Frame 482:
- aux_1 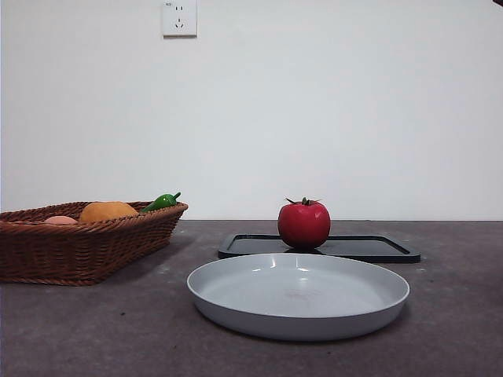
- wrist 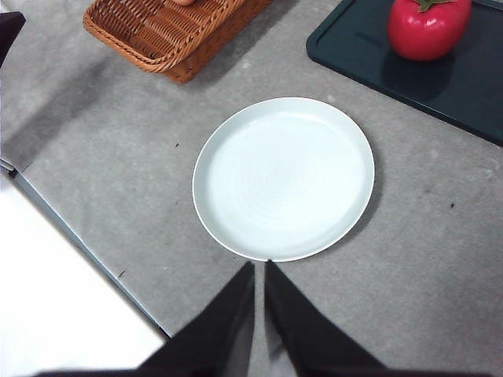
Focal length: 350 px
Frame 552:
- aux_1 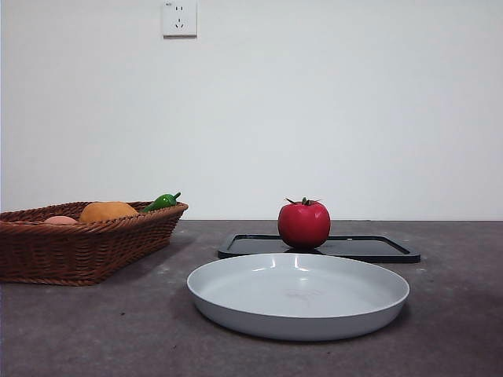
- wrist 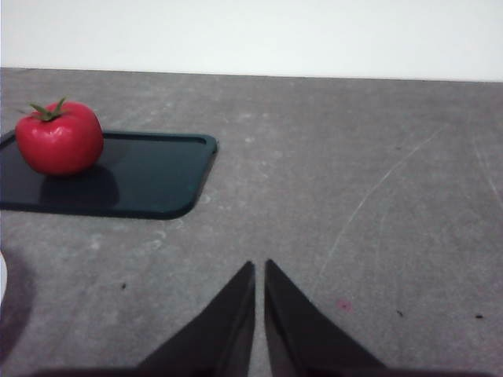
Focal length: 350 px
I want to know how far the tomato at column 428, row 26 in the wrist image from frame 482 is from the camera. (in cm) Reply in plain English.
Roughly 33.9 centimetres.
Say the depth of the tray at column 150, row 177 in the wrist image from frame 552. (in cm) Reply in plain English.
Approximately 37.7 centimetres.
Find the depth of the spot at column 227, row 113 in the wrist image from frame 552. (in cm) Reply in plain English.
Approximately 53.2 centimetres.
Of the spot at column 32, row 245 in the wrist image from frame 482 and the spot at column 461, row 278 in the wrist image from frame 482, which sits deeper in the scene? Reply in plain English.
The spot at column 32, row 245 in the wrist image from frame 482 is the more distant one.
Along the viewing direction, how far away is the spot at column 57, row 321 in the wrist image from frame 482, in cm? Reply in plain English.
About 36.8 centimetres from the camera.
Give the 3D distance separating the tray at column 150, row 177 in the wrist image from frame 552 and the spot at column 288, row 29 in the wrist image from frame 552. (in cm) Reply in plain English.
About 41.4 centimetres.
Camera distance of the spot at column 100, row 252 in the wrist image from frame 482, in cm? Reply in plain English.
39.1 centimetres, roughly.
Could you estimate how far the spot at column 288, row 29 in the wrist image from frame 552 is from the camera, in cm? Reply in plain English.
63.9 centimetres or so.
